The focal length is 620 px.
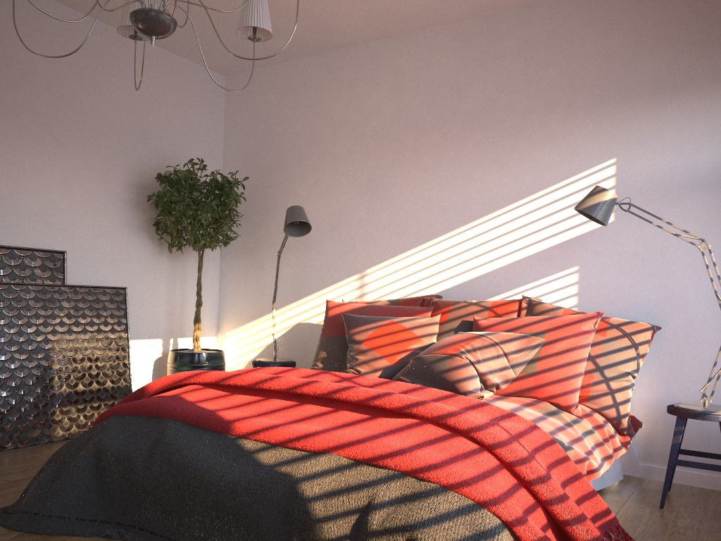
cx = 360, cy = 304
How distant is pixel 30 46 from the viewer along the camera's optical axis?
160 inches

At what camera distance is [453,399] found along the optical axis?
2468 millimetres

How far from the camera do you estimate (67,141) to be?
429 cm

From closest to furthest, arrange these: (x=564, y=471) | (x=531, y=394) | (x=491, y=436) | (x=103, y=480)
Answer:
(x=491, y=436) → (x=564, y=471) → (x=103, y=480) → (x=531, y=394)

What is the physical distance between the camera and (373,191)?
464 cm

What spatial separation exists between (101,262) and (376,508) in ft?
11.2

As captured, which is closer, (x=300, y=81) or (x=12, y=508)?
(x=12, y=508)

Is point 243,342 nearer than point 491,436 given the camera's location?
No

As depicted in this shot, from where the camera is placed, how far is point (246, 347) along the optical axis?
5318mm

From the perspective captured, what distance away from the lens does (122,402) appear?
2999mm

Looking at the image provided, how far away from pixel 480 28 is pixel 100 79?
8.87 ft

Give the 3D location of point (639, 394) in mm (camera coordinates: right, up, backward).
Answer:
(1622, -523, -3623)

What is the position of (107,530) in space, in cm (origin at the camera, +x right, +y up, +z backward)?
(-101, -90, -248)

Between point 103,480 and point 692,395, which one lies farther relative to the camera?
point 692,395

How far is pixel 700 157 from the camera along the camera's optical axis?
137 inches

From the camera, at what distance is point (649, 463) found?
11.8 ft

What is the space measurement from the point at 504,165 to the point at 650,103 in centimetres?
91

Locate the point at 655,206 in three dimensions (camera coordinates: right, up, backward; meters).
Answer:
(1.70, 0.57, -3.59)

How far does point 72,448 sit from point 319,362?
1.60 meters

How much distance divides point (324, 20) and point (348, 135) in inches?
32.3

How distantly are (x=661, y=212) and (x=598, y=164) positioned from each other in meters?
0.47

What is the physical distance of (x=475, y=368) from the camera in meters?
3.08

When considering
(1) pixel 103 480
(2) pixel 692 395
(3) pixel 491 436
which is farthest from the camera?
(2) pixel 692 395
